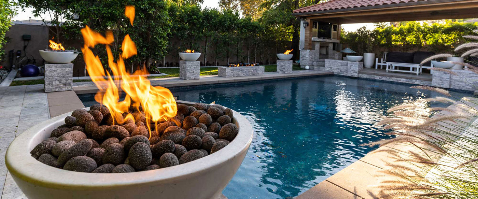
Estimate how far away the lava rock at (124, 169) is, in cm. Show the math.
Edge pixels: (112, 170), (135, 170)
Physical size ≈ 11.6 cm
Apparent size = 135 - 112 = 23 px
Focal length ≈ 280 px
Depth = focal length × physical size / apparent size = 280 × 11.6 / 23 = 141.2 cm
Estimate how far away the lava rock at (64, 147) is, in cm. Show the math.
Edge pixels: (53, 155), (73, 140)
Physical size ≈ 13.8 cm
Apparent size = √((73 - 53)² + (155 - 140)²) = 25 px
Depth = focal length × physical size / apparent size = 280 × 13.8 / 25 = 154.6 cm
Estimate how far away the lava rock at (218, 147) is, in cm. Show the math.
Edge pixels: (210, 153), (227, 142)
Physical size ≈ 12.6 cm
Apparent size = √((227 - 210)² + (153 - 142)²) = 20 px
Depth = focal length × physical size / apparent size = 280 × 12.6 / 20 = 176.4 cm
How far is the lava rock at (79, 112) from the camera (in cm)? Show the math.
Edge pixels: (71, 116), (83, 108)
Physical size ≈ 10.5 cm
Apparent size = √((83 - 71)² + (116 - 108)²) = 14 px
Depth = focal length × physical size / apparent size = 280 × 10.5 / 14 = 210.0 cm
